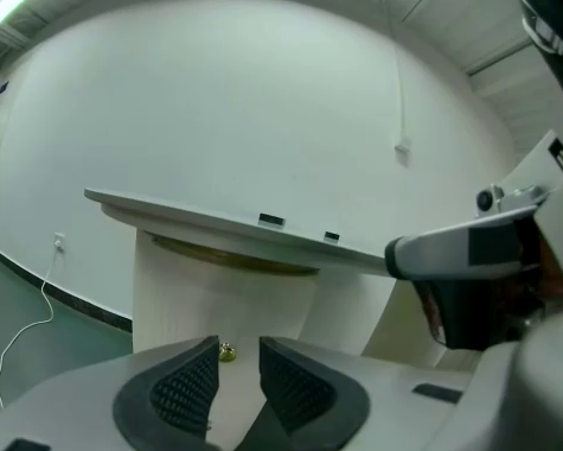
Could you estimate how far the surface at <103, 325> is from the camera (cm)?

60.8 cm

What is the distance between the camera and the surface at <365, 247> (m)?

0.860 m

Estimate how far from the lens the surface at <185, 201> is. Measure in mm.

713 mm

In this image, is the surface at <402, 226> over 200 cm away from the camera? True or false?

false

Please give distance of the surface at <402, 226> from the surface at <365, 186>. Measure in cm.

30.0 cm

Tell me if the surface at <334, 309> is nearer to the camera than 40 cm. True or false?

false

